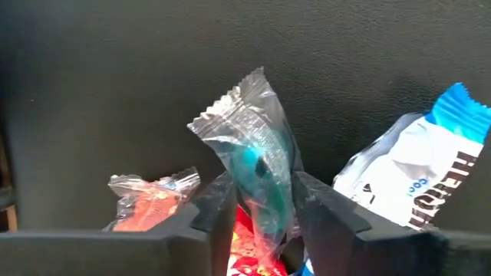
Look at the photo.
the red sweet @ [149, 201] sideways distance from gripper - 5.3 centimeters to the left.
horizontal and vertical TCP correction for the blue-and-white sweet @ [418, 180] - 4.6 centimeters to the right, 1.6 centimeters up.
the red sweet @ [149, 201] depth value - 10.9 centimeters.
